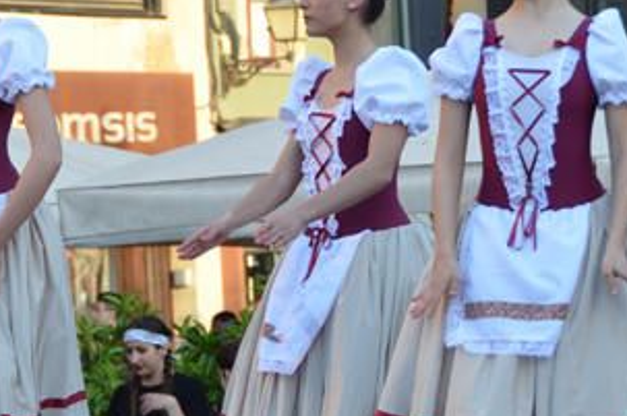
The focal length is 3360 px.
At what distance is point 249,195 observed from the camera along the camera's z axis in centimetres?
987

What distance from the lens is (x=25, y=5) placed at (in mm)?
33766

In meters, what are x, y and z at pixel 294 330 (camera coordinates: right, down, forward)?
(-0.05, 0.35, 9.61)

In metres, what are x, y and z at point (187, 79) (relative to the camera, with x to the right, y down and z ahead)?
(-1.35, -1.37, 35.95)

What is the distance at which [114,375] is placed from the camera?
1626cm

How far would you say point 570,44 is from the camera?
8726mm

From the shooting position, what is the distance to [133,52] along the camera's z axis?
3530 cm

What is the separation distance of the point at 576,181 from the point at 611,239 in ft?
0.67

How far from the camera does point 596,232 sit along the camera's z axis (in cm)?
871

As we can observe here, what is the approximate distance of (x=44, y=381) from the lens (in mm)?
10047

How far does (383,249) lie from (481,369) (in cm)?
115

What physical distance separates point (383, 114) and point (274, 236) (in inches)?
19.7

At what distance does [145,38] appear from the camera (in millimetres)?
35517

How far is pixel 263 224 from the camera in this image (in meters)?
9.35

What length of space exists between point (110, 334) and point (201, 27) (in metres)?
19.8

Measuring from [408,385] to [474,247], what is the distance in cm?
45

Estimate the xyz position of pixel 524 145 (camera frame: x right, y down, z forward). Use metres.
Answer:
(0.55, -0.16, 8.71)
